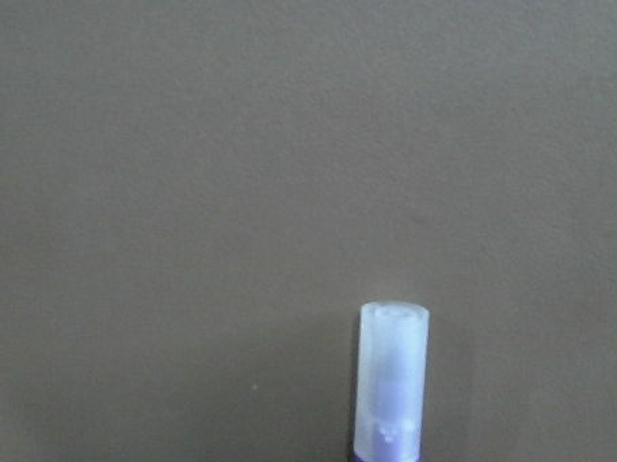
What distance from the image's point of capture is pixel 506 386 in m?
0.154

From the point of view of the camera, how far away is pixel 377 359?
5.68 inches

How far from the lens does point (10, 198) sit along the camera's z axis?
14.8 cm

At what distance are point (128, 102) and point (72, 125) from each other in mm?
14

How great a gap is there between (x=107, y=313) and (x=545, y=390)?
108 mm

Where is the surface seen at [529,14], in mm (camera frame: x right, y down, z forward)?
(50, -49, 138)

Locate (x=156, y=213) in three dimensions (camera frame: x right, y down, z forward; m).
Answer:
(-0.035, -0.004, 0.148)

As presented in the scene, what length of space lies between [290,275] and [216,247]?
1.9 cm

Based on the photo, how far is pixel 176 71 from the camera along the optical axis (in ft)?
0.465

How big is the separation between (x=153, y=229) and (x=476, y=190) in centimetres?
7.6

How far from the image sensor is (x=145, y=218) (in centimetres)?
14.8

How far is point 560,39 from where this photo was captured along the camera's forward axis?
0.139 m

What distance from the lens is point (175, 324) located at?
152mm

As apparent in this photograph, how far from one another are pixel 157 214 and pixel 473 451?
9.7 centimetres

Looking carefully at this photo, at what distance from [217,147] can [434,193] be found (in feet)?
0.169

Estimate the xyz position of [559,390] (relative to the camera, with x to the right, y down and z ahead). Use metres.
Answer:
(0.062, 0.039, 0.154)

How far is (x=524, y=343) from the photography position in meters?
0.152

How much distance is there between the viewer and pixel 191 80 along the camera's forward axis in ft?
0.466
